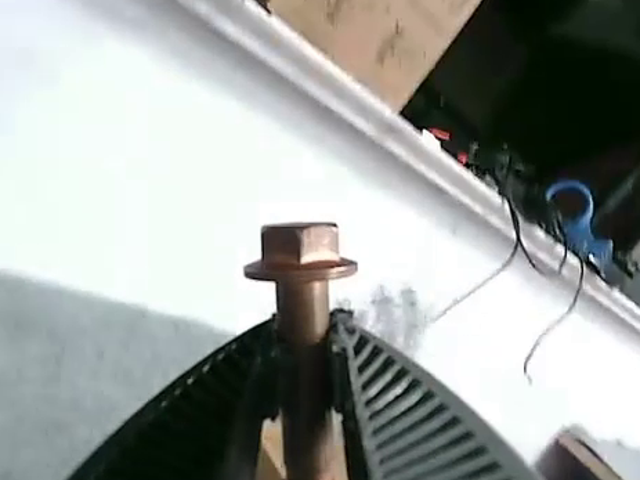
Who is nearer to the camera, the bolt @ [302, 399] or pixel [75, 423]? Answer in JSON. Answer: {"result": "bolt @ [302, 399]"}
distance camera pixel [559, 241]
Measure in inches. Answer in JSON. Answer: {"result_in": 34.9}
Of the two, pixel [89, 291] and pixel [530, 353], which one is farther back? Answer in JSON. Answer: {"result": "pixel [530, 353]"}
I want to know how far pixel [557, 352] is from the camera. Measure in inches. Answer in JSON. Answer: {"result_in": 40.4}
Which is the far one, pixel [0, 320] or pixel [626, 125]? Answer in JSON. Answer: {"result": "pixel [626, 125]"}
